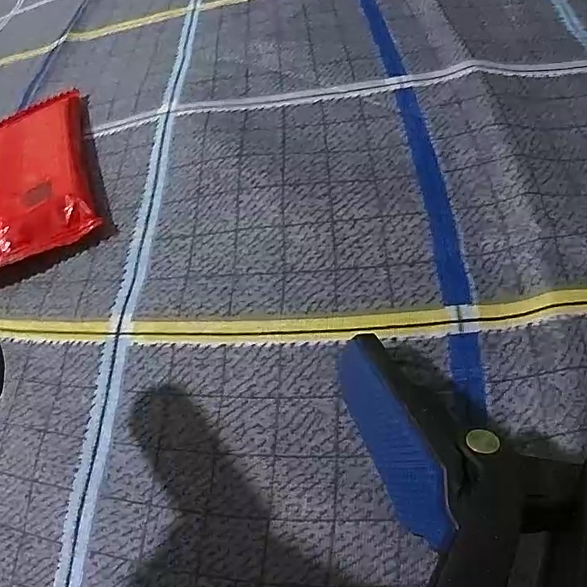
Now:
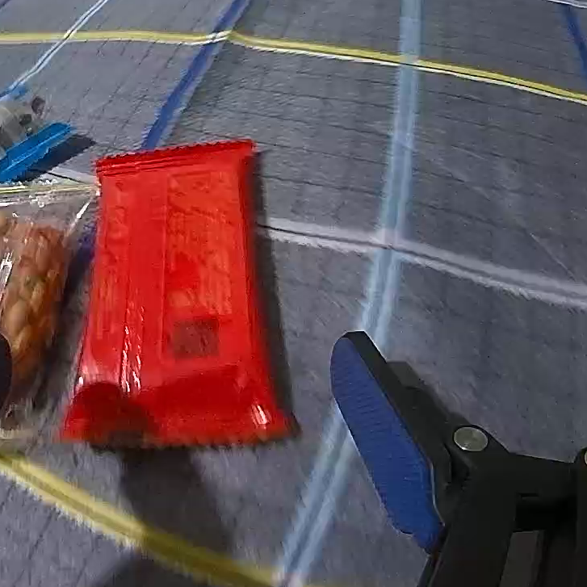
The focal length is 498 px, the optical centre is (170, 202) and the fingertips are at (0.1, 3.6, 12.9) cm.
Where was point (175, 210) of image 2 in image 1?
[26, 140]
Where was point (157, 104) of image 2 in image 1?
[21, 94]
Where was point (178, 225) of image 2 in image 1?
[28, 146]
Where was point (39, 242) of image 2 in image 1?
out of view
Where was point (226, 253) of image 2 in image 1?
[57, 149]
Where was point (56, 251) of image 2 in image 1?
out of view
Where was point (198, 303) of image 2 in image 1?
[40, 178]
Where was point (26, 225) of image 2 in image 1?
out of view
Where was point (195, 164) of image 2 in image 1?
[39, 112]
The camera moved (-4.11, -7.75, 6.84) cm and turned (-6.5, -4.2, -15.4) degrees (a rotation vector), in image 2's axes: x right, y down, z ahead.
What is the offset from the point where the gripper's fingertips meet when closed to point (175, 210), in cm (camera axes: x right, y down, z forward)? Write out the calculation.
Match in image 1: (26, 140)
Lens distortion: small
Corrected for the turn = (26, 140) rotated by (6.5, 4.2, 15.4) degrees = (91, 52)
Shift in y = 52 - 210 = -158 px
Pixels from centre = 52 - 202 = -150 px
Depth = (focal length * move down - pixels from centre * move ahead) / shift = (498 * (-7.75) - (-150) * 6.84) / (-158) = (-3859.5 - (-1026)) / (-158) = -2833.5 / (-158) = 17.9 cm
Right of the camera = (x - centre x) * depth / focal length = (175 - 170) * 17.9 / 498 = 0.2 cm
Down from the camera = (y - centre y) * depth / focal length = (210 - 202) * 17.9 / 498 = 0.3 cm
From the fingertips = (right, down, depth) - fingertips = (0.2, 0.3, 17.9) - (0.1, 3.6, 12.9) = (0.1, -3.3, 5.0) cm
Between the fingers? no
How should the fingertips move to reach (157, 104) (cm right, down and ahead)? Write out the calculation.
Match in image 1: (21, 94)
Lens distortion: too large to triangulate
Estimated depth: about 23.2 cm
Right of the camera = (x - centre x) * depth / focal length = (157 - 170) * 23.2 / 498 = -0.6 cm
Down from the camera = (y - centre y) * depth / focal length = (104 - 202) * 23.2 / 498 = -4.6 cm
From the fingertips = (right, down, depth) - fingertips = (-0.6, -4.6, 23.2) - (0.1, 3.6, 12.9) = (-0.7, -8.2, 10.3) cm
Between the fingers? no
